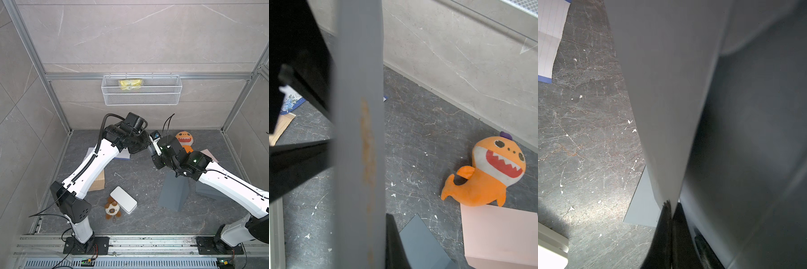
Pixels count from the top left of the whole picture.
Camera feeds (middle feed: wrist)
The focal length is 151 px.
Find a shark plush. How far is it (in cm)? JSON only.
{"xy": [489, 175], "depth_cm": 35.4}
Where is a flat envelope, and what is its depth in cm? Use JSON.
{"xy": [503, 235], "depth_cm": 36.7}
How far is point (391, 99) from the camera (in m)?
0.484
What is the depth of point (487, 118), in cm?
53.0
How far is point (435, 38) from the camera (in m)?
0.432
